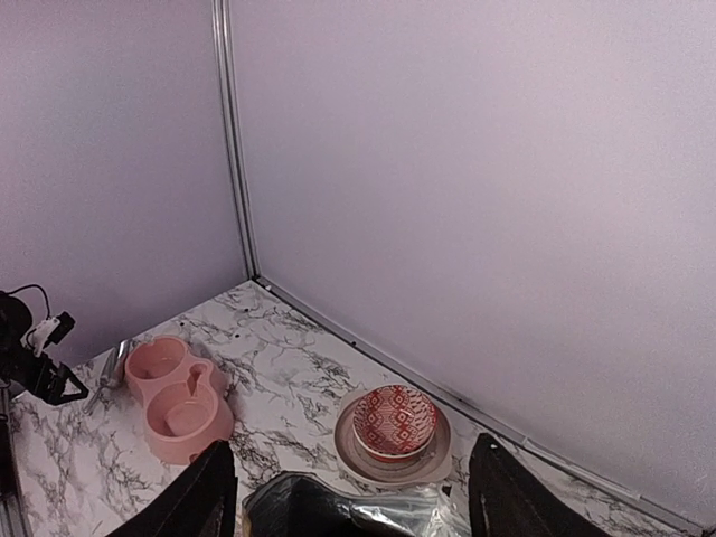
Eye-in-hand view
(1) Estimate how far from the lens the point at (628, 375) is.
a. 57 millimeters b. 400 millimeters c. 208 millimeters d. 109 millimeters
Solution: b. 400 millimeters
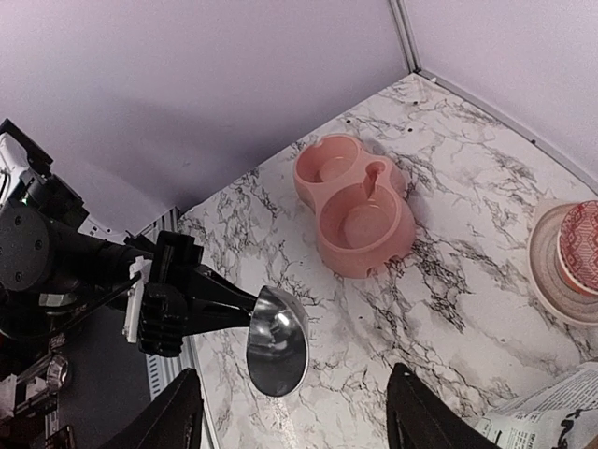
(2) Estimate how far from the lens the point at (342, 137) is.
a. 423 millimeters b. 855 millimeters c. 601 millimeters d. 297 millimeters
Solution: c. 601 millimeters
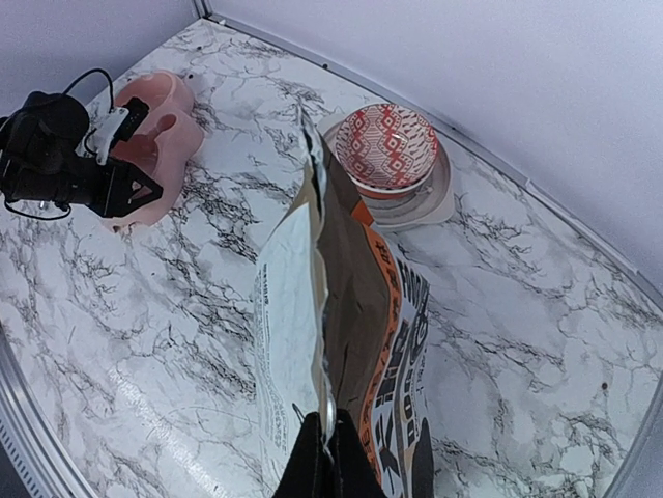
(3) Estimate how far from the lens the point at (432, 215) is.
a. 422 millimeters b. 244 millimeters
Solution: a. 422 millimeters
